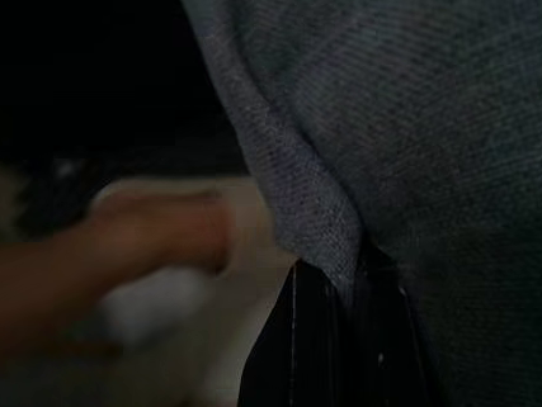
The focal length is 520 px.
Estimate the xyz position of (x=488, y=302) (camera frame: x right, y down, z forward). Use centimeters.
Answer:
(3.0, 1.4, 7.0)

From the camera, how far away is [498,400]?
7.0 centimetres

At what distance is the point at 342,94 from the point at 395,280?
31 mm

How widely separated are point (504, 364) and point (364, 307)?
2.2 cm

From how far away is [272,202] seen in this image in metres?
0.098

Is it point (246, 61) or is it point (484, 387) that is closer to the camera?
point (484, 387)

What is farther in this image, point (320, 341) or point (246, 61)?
point (246, 61)

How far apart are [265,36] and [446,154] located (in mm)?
40

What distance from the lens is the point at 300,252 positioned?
94 mm

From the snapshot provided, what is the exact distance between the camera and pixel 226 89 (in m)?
0.101

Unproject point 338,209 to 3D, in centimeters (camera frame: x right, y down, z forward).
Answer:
(1.2, 0.1, 8.9)

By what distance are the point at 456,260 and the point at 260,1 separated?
5.4cm

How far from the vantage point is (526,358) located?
2.64 inches

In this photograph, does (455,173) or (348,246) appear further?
(348,246)

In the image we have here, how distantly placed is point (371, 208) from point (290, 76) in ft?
0.087

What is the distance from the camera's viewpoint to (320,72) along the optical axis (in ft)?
0.271

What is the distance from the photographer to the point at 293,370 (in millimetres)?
73

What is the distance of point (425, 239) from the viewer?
0.251 ft

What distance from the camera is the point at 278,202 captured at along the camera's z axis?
0.096 m

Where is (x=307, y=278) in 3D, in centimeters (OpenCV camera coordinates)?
(0.6, 1.3, 8.8)
